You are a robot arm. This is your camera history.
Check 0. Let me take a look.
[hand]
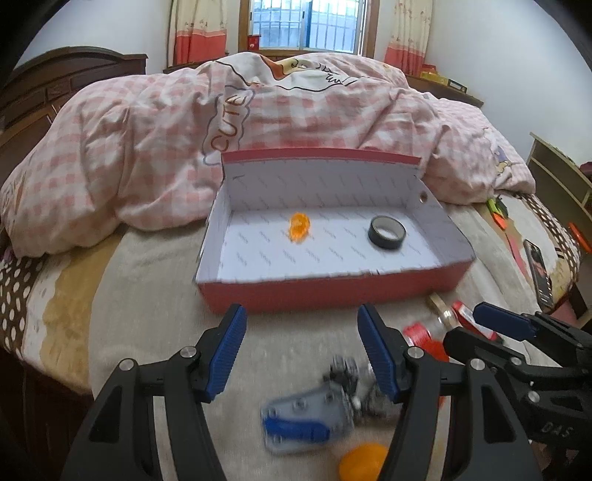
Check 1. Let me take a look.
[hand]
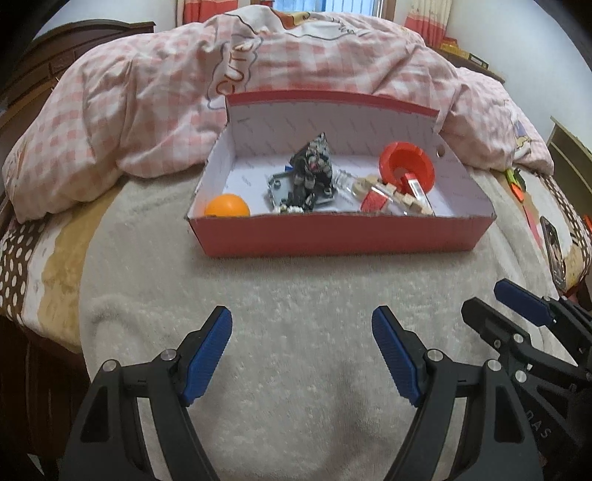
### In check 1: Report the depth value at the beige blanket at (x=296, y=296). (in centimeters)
The picture puts the beige blanket at (x=296, y=296) at a depth of 17.0 cm.

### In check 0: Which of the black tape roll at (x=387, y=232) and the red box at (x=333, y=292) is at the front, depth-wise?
Comparing the black tape roll at (x=387, y=232) and the red box at (x=333, y=292), the smaller distance from the camera belongs to the red box.

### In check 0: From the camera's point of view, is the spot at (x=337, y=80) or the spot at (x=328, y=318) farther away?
Checking the spot at (x=328, y=318) against the spot at (x=337, y=80), the farther from the camera turns out to be the spot at (x=337, y=80).

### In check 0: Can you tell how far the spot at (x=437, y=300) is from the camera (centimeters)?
The spot at (x=437, y=300) appears at a camera distance of 20.4 cm.

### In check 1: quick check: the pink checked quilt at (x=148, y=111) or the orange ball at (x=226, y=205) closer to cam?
Looking at the pink checked quilt at (x=148, y=111) and the orange ball at (x=226, y=205), the camera sits closer to the orange ball.

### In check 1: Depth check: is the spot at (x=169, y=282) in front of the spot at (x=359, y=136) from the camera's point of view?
yes

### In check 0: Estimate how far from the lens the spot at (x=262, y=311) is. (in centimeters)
The scene depth at the spot at (x=262, y=311) is 19.9 cm.

